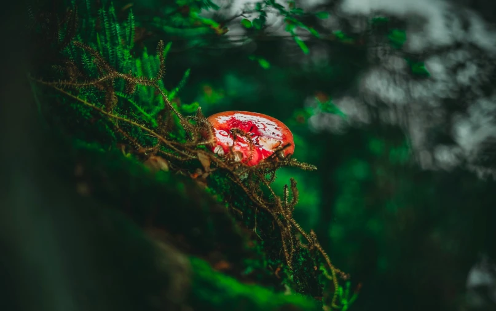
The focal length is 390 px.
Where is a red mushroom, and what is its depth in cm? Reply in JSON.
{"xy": [249, 136], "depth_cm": 32.7}
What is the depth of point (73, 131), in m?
0.318
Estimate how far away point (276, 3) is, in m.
0.487
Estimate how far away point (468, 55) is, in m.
0.479
